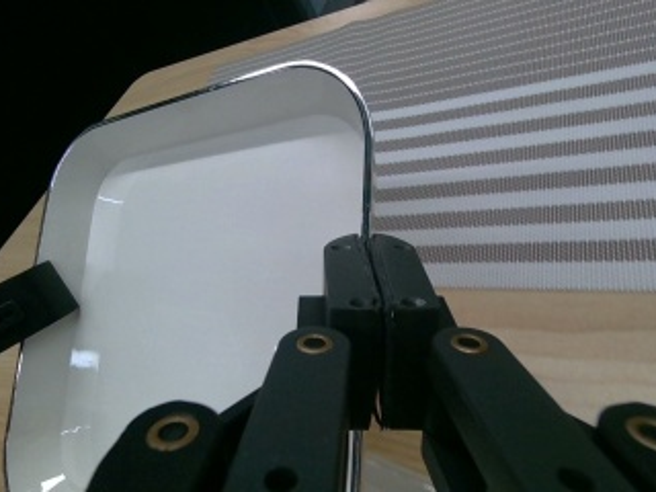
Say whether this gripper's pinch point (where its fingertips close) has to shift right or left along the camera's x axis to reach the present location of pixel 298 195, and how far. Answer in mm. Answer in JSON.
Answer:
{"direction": "left", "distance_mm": 21}

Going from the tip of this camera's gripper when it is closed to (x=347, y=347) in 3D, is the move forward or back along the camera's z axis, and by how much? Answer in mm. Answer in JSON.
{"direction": "back", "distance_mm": 42}

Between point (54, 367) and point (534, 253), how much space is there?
22.5 centimetres

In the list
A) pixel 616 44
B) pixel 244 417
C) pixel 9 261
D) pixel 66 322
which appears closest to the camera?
pixel 244 417

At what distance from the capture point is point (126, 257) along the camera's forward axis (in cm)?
20.7

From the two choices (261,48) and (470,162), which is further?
(261,48)

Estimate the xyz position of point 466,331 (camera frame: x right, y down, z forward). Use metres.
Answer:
(0.023, 0.014, 0.075)

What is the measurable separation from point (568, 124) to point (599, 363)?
14.1cm

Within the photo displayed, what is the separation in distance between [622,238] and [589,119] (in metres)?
0.08

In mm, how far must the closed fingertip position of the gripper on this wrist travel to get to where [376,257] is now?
13

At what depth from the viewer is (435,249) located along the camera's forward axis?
0.782 ft

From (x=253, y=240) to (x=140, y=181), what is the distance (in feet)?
0.25

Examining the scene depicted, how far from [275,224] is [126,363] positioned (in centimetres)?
8.8

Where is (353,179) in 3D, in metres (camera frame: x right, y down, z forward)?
(0.010, -0.025, 0.168)

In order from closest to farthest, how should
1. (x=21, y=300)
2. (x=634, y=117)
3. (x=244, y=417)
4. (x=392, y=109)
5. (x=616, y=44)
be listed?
(x=244, y=417), (x=21, y=300), (x=634, y=117), (x=616, y=44), (x=392, y=109)

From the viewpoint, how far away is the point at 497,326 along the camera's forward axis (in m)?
0.20

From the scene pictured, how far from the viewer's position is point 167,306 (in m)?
0.19

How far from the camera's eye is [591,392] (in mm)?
168

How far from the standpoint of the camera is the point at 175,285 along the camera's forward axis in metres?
0.19

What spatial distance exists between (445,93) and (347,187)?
18.4cm

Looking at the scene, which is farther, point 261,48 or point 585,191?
point 261,48

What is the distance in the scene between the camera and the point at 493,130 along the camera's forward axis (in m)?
0.27

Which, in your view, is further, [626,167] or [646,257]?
[626,167]

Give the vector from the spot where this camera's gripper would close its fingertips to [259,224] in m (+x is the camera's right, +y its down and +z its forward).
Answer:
(-0.037, -0.015, 0.070)

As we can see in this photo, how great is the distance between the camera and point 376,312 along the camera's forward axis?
0.258 feet

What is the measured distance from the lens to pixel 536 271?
0.679 ft

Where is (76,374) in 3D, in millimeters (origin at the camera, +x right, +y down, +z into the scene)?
(-112, 57, 197)
